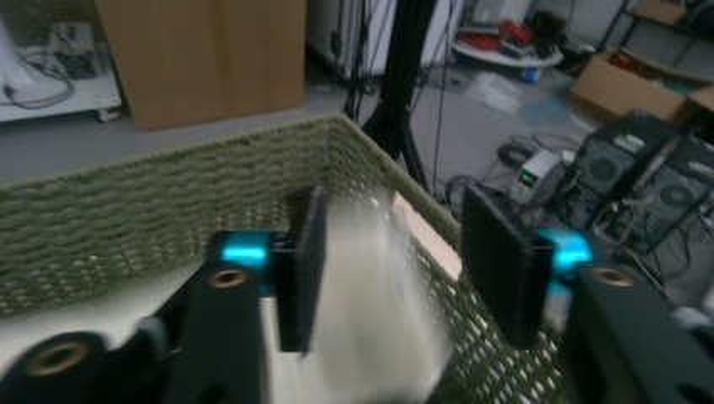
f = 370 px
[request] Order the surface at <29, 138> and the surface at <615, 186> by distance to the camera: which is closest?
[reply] surface at <615, 186>
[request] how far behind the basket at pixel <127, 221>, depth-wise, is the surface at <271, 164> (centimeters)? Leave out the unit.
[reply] 4
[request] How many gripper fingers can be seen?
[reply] There are two gripper fingers in view.
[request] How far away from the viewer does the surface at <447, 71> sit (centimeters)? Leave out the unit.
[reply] 241
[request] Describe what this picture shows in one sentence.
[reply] A gripper with two dark fingers is held over a woven container with a pale, blurry bottom, in a cluttered room with cardboard boxes, cables and electronic equipment on the floor.
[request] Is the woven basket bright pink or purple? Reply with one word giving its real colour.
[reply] Green
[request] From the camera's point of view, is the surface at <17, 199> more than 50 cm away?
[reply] no
